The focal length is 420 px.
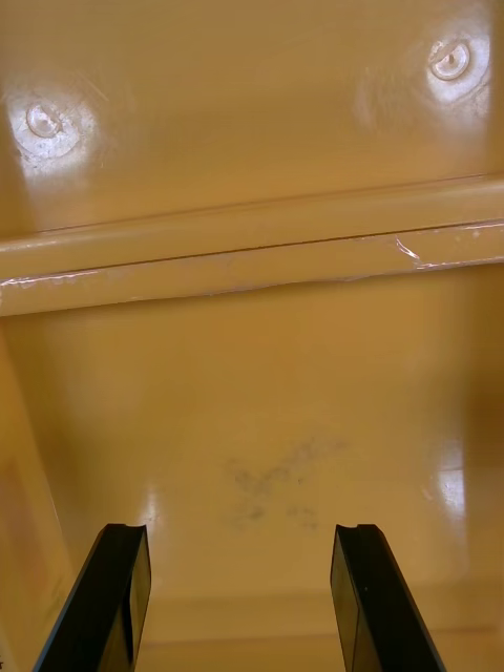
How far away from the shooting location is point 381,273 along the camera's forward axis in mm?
164

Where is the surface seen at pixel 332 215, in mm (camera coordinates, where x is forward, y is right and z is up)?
(159, 34, 46)

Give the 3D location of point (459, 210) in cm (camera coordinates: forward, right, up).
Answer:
(15.7, 8.2, 4.8)

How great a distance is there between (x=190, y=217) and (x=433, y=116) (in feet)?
0.453

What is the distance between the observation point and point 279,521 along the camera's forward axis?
0.273m

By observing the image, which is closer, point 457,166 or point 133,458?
point 457,166

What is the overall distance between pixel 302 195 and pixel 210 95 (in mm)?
68

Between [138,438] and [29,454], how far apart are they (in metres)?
0.070

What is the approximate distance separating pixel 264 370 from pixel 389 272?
0.341ft

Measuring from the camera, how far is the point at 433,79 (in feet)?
0.659

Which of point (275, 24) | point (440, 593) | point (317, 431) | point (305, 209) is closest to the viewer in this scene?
point (305, 209)

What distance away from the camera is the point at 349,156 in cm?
21.2

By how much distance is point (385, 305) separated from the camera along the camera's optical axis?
0.232 m

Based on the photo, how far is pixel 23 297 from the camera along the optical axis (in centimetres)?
17.4

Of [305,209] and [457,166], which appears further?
[457,166]

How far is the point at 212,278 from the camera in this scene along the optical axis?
16.8cm

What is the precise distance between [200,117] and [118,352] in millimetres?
137

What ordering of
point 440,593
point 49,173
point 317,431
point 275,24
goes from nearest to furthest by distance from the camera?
point 275,24 < point 49,173 < point 317,431 < point 440,593

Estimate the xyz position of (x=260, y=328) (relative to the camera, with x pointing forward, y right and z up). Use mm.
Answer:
(239, 10, 4)

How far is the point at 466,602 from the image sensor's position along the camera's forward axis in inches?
11.21

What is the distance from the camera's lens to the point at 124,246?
166 mm

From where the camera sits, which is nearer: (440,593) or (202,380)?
(202,380)

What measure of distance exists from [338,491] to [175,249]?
0.189 meters
